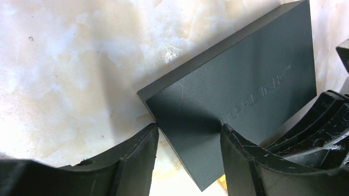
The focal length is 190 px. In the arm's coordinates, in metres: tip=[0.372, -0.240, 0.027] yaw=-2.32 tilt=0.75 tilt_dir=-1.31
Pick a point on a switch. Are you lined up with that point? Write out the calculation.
Switch: pixel (242, 99)
Where the gripper would land, going straight down: (186, 128)
Offset right in the picture ≈ 0.045 m
Offset up in the picture ≈ 0.021 m
Picture right, in the arm's axes = (cos(yaw), sin(yaw)) = (cos(-2.32), sin(-2.32)) = (-0.681, -0.732)
Picture up, in the arm's axes = (-sin(yaw), cos(yaw)) = (0.732, -0.681)
Move = offset right × picture right + offset up × picture up = 0.045 × (-0.681, -0.732) + 0.021 × (0.732, -0.681) = (-0.015, -0.047) m
Target = tip + move = (0.372, -0.240) + (-0.015, -0.047) = (0.357, -0.287) m
Distance to move = √((-0.015)² + (-0.047)²) = 0.049 m
Lined up (within 0.02 m)? 0.049 ≥ 0.02, so no
